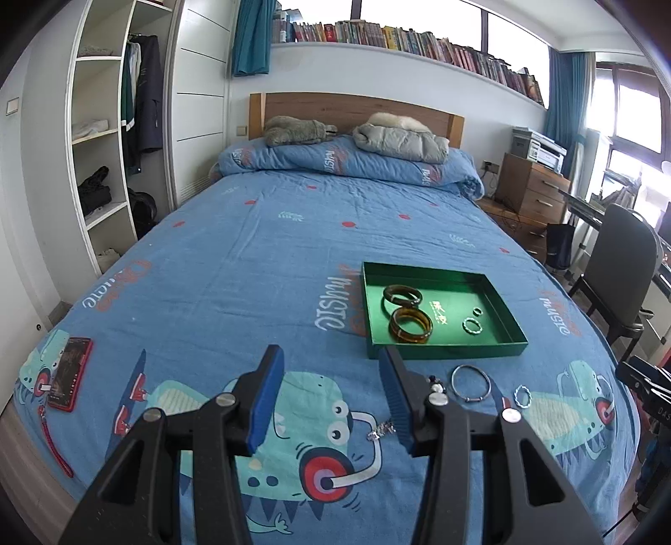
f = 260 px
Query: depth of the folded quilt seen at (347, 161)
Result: around 1.268 m
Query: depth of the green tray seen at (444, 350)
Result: around 0.351 m
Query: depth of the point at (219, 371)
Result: around 0.325 m
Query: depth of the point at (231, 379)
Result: around 0.317 m
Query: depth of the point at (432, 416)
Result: around 0.071 m
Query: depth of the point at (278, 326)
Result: around 0.403 m
